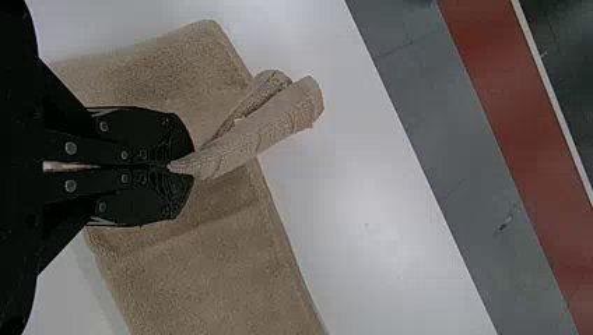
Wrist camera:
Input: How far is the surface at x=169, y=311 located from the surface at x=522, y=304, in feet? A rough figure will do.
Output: 7 feet
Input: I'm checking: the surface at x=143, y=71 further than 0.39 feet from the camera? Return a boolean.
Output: true
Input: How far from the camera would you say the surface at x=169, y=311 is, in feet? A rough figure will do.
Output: 1 foot
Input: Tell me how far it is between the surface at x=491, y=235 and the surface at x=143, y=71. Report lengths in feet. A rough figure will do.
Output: 7 feet
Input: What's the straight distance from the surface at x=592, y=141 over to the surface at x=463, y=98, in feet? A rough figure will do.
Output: 5 feet
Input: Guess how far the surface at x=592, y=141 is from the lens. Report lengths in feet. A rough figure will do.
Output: 8 feet
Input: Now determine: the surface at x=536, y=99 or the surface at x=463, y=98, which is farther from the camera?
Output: the surface at x=536, y=99
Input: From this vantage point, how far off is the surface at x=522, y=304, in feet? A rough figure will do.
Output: 6 feet
